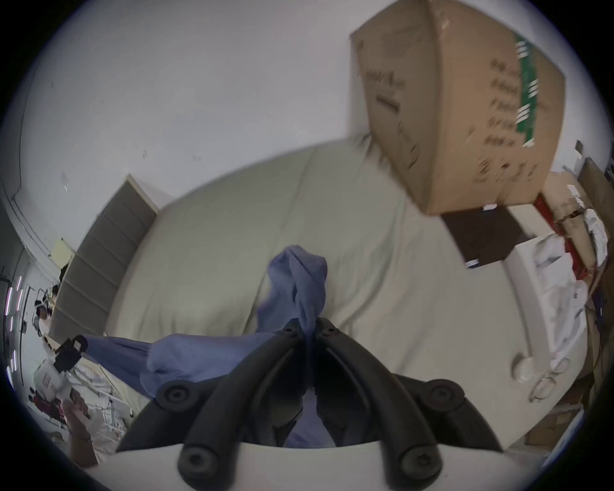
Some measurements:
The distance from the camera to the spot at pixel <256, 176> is 79.3 centimeters.
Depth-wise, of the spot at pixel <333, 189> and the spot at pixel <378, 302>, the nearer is the spot at pixel <378, 302>.
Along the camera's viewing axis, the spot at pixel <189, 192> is 103.3 centimeters out.
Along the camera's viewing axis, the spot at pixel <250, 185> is 74.8 centimeters out.
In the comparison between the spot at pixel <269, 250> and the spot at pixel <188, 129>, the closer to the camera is the spot at pixel <269, 250>.
